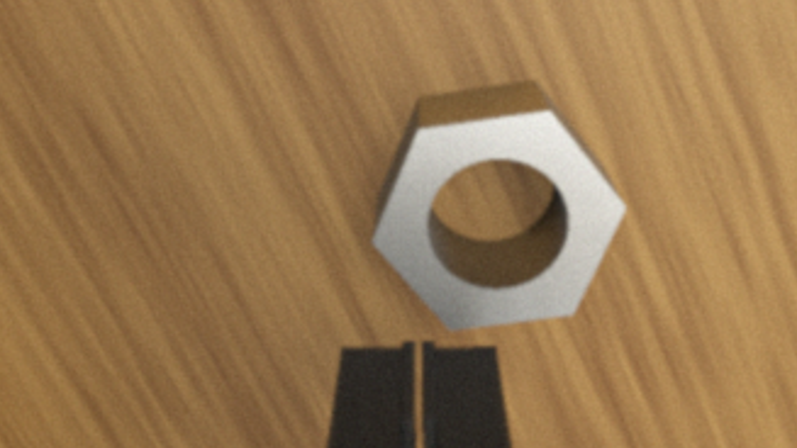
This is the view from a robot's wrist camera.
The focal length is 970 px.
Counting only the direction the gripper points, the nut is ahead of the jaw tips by 0.014 metres.
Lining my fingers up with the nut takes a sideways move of 0.016 metres to the right.
